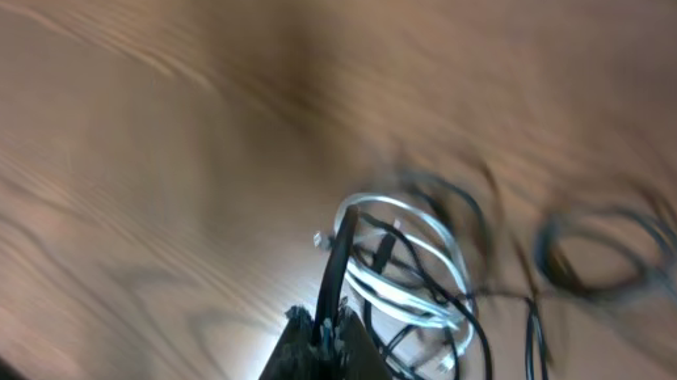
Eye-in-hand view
Prompt: Who's closer to the camera, point x=547, y=321 or point x=272, y=342? Answer in JSON.
Response: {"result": "point x=547, y=321"}

Prompt: Who's closer to the camera, point x=598, y=151 or point x=311, y=16? Answer in JSON.
Response: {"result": "point x=598, y=151"}

Prompt: Is point x=32, y=333 out past 30cm from the camera? Answer in JSON.
Response: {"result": true}

Prompt: Judging from the image, how far is point x=180, y=96 from point x=547, y=321 (cm)? Answer in JSON.
Response: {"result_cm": 39.6}

Prompt: Distance, point x=32, y=333 to point x=598, y=151 (cm)? Answer in JSON.
Response: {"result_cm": 59.4}

Prompt: In this picture, how far from the camera is point x=197, y=201 (cm)? Answer in JSON.
Response: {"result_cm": 42.1}

Prompt: is the camera less than 80cm away from point x=180, y=96
Answer in JSON.
Response: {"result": true}

